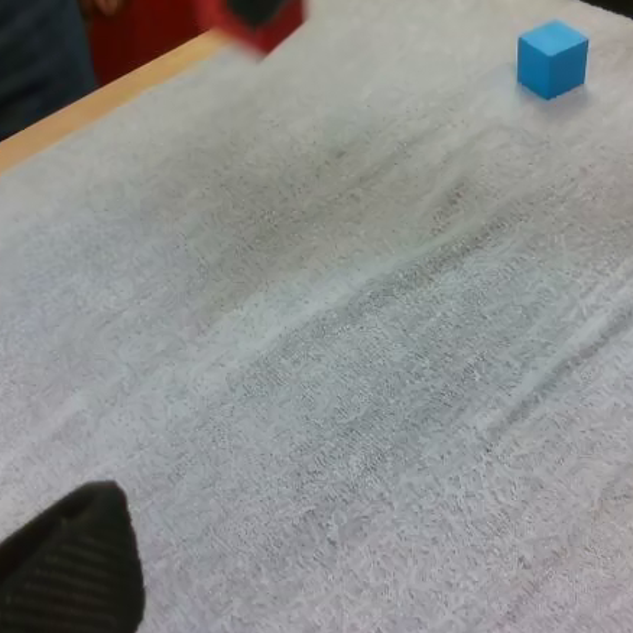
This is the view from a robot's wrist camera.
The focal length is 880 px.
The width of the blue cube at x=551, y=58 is 5.3 centimetres.
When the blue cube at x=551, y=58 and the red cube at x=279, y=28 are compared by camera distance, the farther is the blue cube.
